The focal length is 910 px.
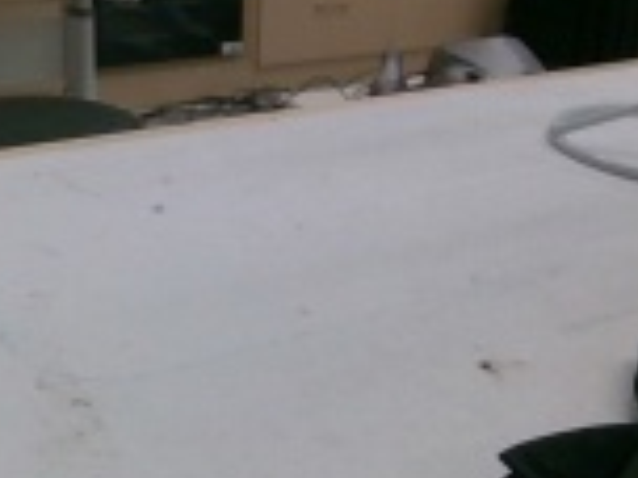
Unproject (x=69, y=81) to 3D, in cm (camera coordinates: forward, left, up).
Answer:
(203.2, 57.7, 36.5)

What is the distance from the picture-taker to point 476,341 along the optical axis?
284mm

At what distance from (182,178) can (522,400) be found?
0.644ft

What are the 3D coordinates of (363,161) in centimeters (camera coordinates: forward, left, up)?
(43.9, -1.9, 3.7)

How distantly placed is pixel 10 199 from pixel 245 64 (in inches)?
102.08

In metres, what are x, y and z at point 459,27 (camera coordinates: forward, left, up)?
(3.353, -0.491, 0.765)

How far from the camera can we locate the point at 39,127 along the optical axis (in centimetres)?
120.4

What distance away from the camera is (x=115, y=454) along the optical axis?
0.22m

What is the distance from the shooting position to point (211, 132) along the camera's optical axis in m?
0.47

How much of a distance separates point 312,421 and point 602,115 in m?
0.35

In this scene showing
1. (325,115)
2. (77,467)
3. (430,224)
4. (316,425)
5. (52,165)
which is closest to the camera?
(77,467)

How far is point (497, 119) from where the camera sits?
0.52 meters

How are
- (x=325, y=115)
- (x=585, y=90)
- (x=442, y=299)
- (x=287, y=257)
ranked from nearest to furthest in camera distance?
1. (x=442, y=299)
2. (x=287, y=257)
3. (x=325, y=115)
4. (x=585, y=90)

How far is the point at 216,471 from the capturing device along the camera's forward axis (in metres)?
0.22

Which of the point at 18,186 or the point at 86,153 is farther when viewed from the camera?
the point at 86,153

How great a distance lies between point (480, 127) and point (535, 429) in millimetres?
277

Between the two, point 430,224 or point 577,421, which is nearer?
point 577,421

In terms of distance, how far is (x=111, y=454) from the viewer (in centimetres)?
21.6

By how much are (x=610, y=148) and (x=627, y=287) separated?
0.555 feet

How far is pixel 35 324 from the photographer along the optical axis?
0.27 meters

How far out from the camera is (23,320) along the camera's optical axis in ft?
0.89

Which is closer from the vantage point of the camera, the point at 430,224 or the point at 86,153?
the point at 430,224

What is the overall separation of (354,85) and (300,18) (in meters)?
0.28
